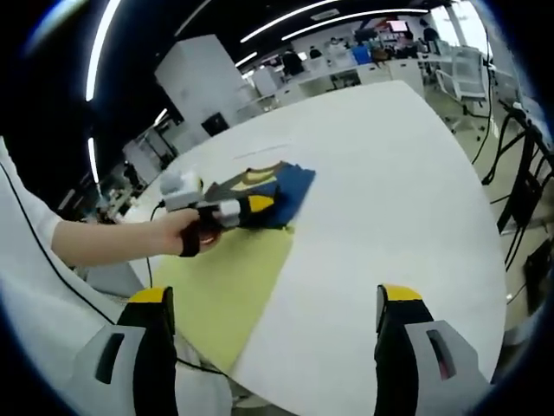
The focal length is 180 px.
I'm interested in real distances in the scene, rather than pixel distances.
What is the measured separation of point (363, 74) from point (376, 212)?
2195 millimetres

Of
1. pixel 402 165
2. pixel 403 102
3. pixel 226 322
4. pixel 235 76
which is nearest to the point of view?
pixel 226 322

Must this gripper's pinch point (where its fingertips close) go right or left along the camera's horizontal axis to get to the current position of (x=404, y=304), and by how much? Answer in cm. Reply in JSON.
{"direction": "right", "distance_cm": 5.8}

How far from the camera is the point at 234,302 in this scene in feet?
0.796

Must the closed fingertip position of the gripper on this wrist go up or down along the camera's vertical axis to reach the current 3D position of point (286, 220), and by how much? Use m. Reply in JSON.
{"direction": "up", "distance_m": 0.035}

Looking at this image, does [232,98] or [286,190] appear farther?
[232,98]

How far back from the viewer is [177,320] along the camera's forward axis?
0.852 ft

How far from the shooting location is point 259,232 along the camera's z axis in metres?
0.329

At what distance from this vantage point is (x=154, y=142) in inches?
192.41

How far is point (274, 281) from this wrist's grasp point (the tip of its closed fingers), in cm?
12.4

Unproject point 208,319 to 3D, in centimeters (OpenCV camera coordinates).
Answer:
(-10.5, 17.5, 23.8)

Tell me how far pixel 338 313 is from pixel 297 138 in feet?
1.710

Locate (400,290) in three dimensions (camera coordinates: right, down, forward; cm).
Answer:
(7.5, 4.9, 8.2)

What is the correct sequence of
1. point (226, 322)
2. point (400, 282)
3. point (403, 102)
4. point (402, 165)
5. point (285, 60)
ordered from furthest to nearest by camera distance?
point (285, 60)
point (403, 102)
point (402, 165)
point (226, 322)
point (400, 282)

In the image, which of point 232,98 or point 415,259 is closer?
point 415,259

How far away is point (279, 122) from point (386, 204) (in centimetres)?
71.3

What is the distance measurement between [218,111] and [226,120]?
24.8 cm

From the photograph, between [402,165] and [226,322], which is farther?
[402,165]

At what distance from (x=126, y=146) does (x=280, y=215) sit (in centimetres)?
649.9

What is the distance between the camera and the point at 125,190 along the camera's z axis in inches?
167.57

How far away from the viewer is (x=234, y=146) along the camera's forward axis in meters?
0.855

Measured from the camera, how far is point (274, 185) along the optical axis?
0.408 m

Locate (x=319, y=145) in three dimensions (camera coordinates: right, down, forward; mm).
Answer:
(121, -168, 458)

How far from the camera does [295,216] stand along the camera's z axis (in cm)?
31.5

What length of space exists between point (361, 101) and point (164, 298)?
78.7 cm

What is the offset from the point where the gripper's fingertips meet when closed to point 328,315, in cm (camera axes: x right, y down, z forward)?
(4.9, 6.5, 4.6)

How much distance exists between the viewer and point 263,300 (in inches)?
8.93
